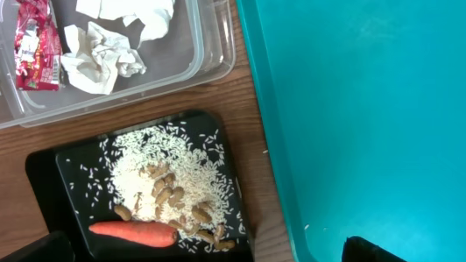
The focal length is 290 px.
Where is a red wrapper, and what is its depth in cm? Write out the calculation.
Location: (37, 45)
Opposite edges: (14, 41), (58, 35)
Size in the image = sqrt((58 - 14)^2 + (41 - 35)^2) = 44 px
True size ≈ 5.4 cm
Distance from the camera = focal length * true size / size in the image = 290 * 5.4 / 44 = 35.6 cm
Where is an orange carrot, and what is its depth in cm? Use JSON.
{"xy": [131, 234], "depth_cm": 35.8}
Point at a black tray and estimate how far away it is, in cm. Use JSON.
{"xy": [49, 177], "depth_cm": 38.7}
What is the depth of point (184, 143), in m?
0.323
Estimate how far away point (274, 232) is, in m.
0.318
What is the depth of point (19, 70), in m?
0.337
